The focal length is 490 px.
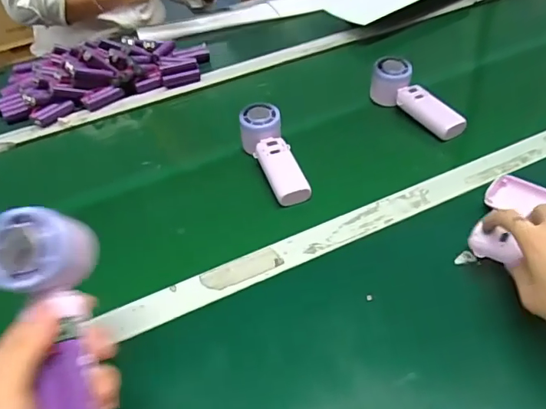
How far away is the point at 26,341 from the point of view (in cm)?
31.7

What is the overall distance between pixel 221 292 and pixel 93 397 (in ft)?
0.641

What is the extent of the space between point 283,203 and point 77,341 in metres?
0.312

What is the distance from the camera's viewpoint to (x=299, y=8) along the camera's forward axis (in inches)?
40.23

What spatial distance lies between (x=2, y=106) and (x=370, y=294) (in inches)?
25.87

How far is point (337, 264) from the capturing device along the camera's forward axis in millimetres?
523

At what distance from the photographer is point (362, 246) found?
1.772 feet

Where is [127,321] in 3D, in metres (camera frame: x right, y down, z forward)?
(-0.142, 0.114, 0.482)

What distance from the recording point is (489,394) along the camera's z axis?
404 mm

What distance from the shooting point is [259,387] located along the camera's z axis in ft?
1.398

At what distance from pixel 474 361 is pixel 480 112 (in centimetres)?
85.3

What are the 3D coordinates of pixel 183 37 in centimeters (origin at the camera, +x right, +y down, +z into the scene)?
(-18.8, -35.3, 103.8)

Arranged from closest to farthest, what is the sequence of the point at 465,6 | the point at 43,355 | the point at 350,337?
the point at 43,355 → the point at 350,337 → the point at 465,6

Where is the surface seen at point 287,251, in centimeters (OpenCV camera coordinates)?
(1.6, 5.2, 54.3)

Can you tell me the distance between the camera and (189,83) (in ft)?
2.794

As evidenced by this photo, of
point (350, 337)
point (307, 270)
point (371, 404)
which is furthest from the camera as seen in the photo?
point (307, 270)

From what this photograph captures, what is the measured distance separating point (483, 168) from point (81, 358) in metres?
0.509

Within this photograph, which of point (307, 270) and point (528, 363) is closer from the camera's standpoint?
point (528, 363)

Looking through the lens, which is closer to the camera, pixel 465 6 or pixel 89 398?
pixel 89 398

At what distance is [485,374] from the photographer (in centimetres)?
41.5

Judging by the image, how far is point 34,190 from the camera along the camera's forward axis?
32.19 inches

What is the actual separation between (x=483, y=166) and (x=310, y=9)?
55.0 centimetres
